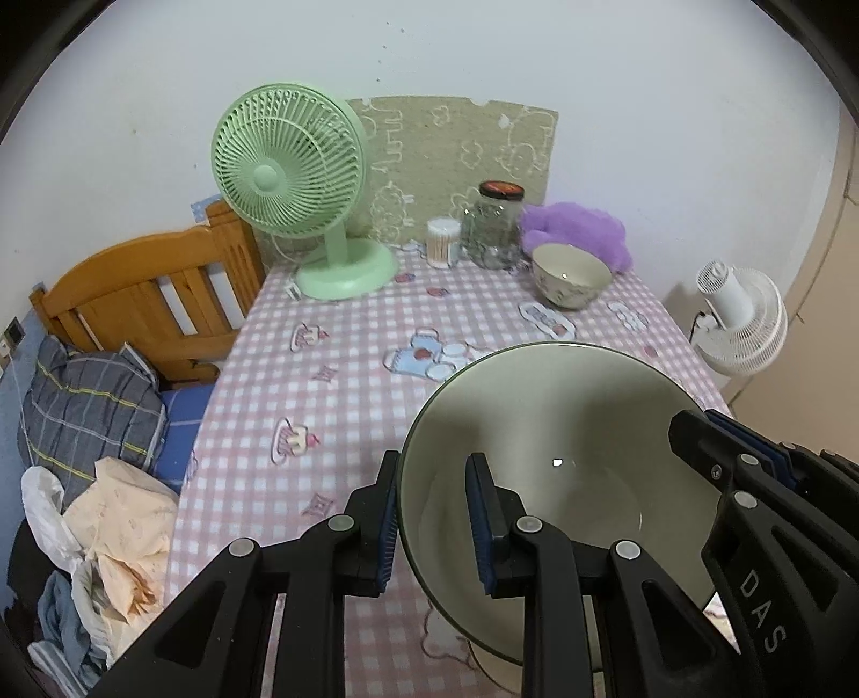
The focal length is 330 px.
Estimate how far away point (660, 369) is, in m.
0.389
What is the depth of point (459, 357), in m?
0.392
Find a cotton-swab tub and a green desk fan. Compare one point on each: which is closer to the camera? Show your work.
Cotton-swab tub: at (442, 242), depth ~ 48.6 cm
Green desk fan: at (290, 176), depth ~ 28.4 cm
Comparison: 28.4 < 48.6
Answer: green desk fan
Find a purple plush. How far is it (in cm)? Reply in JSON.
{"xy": [580, 225], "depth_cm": 48.9}
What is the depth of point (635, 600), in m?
0.045
